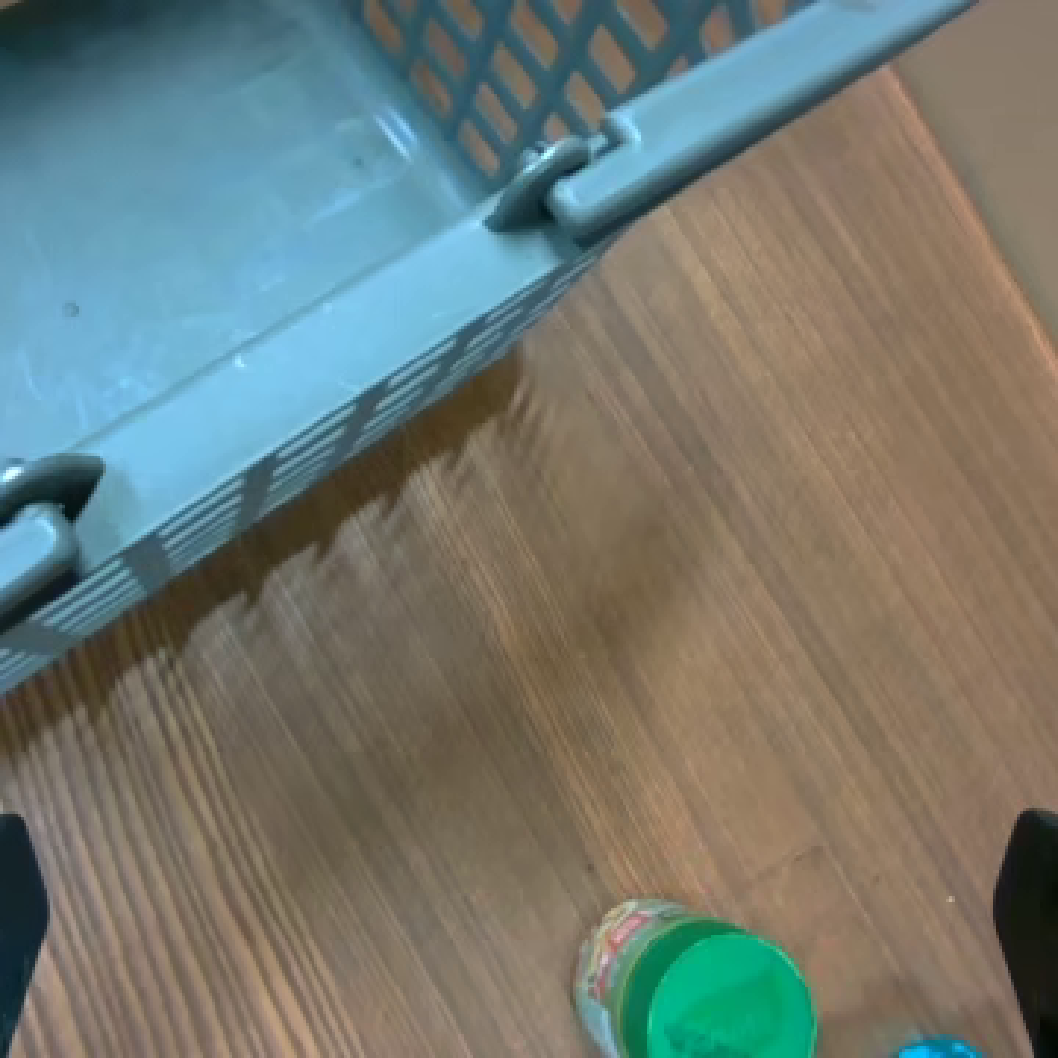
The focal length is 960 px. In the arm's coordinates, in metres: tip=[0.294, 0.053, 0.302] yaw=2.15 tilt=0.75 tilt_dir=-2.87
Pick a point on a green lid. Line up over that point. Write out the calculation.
Green lid: at (730, 1012)
Going straight down, the gripper lands at: (308, 794)
Error right in the image ≈ 0.145 m
Error up in the image ≈ -0.071 m
Image right, in the arm's axes = (cos(yaw), sin(yaw)) = (cos(2.15), sin(2.15)) = (-0.547, 0.837)
Image up, in the arm's axes = (-sin(yaw), cos(yaw)) = (-0.837, -0.547)
Move = error right × image right + error up × image up = 0.145 × (-0.547, 0.837) + (-0.071) × (-0.837, -0.547) = (-0.020, 0.160) m
Goal = tip + move = (0.294, 0.053) + (-0.020, 0.160) = (0.274, 0.213) m
Length of the move = √((-0.020)² + 0.160²) = 0.161 m
Already lined up (within 0.02 m)? 0.161 ≥ 0.02, so no
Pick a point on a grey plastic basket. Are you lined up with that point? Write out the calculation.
Grey plastic basket: at (127, 239)
Going straight down, the gripper lands at: (308, 794)
Error right in the image ≈ -0.090 m
Error up in the image ≈ 0.222 m
Image right, in the arm's axes = (cos(yaw), sin(yaw)) = (cos(2.15), sin(2.15)) = (-0.547, 0.837)
Image up, in the arm's axes = (-sin(yaw), cos(yaw)) = (-0.837, -0.547)
Move = error right × image right + error up × image up = -0.090 × (-0.547, 0.837) + 0.222 × (-0.837, -0.547) = (-0.137, -0.197) m
Goal = tip + move = (0.294, 0.053) + (-0.137, -0.197) = (0.157, -0.144) m
Length of the move = √((-0.137)² + (-0.197)²) = 0.240 m
Lined up (within 0.02 m)? 0.240 ≥ 0.02, so no
